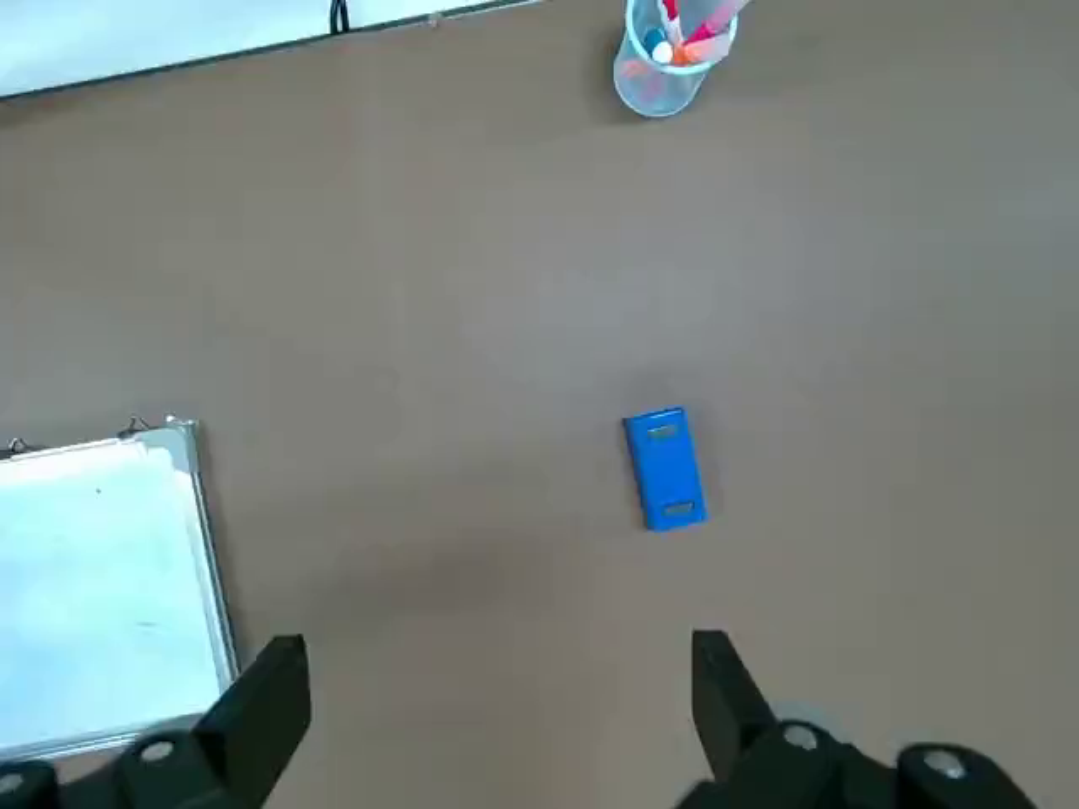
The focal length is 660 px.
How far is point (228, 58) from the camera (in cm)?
60.6
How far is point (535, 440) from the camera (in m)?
0.63
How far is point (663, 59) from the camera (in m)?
0.52
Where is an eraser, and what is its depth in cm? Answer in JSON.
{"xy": [665, 469], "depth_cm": 59.9}
